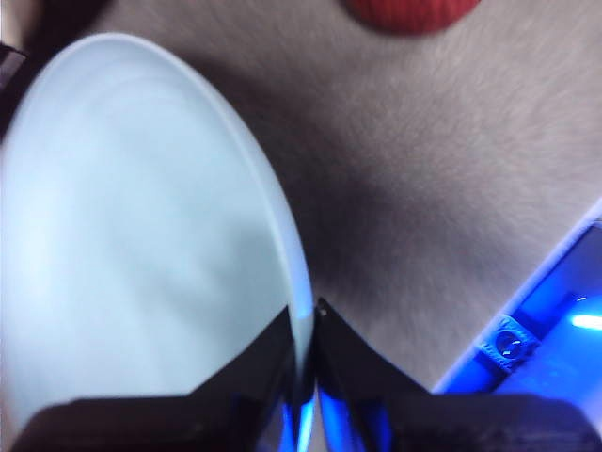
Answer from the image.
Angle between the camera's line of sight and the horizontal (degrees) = 73
